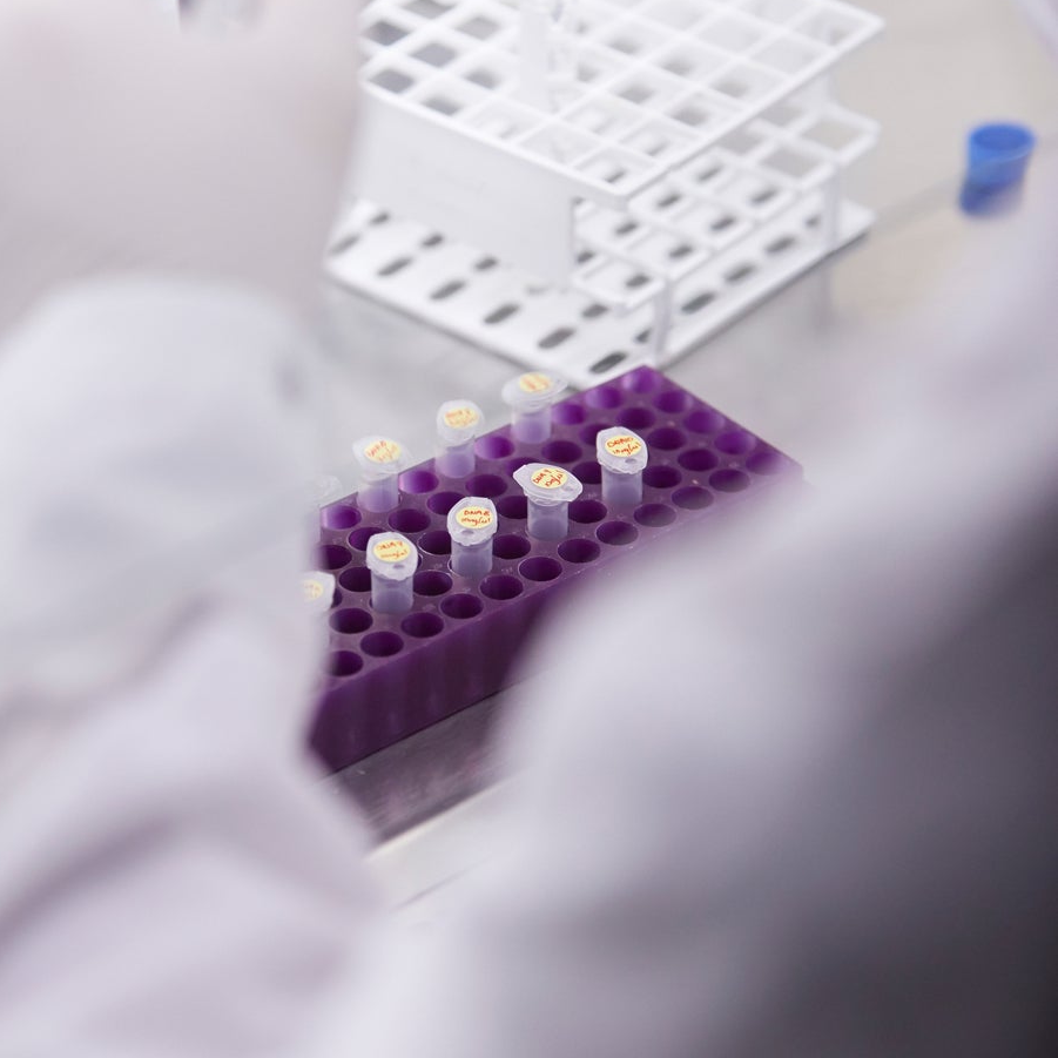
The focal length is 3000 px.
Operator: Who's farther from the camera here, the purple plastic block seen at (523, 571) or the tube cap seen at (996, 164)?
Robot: The tube cap, it's more distant.
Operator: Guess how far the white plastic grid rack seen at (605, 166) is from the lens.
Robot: Around 80.3 centimetres.
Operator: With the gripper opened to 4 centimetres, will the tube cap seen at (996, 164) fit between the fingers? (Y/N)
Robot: Y
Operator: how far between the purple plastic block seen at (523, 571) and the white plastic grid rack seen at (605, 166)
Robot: Somewhere around 15.5 centimetres.
